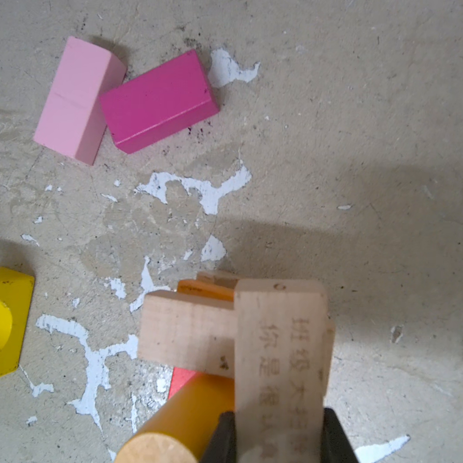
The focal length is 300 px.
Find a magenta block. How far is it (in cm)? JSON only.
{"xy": [165, 101], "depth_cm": 16.3}
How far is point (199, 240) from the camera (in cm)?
17.6
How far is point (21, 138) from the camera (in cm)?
19.0
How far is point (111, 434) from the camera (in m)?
0.183
